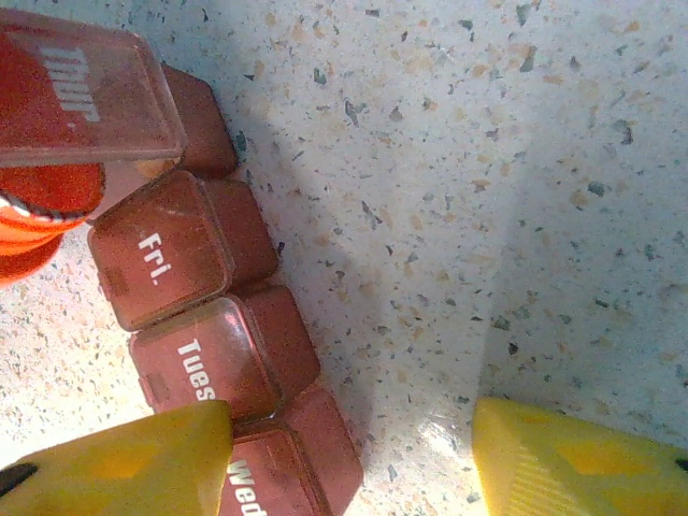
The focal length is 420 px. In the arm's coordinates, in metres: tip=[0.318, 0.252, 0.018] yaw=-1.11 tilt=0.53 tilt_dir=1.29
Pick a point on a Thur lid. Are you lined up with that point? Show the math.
Thur lid: pixel (81, 90)
Where the gripper would land: (369, 398)
Offset right in the image ~ -0.047 m
Offset up in the image ~ 0.070 m
Image right, in the arm's axes = (cos(yaw), sin(yaw)) = (cos(-1.11), sin(-1.11)) = (0.445, -0.896)
Image up, in the arm's axes = (-sin(yaw), cos(yaw)) = (0.896, 0.445)
Move = offset right * image right + offset up * image up = -0.047 * (0.445, -0.896) + 0.070 * (0.896, 0.445) = (0.042, 0.073) m
Goal = tip + move = (0.318, 0.252) + (0.042, 0.073) = (0.360, 0.325) m
Length of the move = sqrt(0.042**2 + 0.073**2) = 0.084 m
Lined up (within 0.02 m)? 0.084 >= 0.02, so no
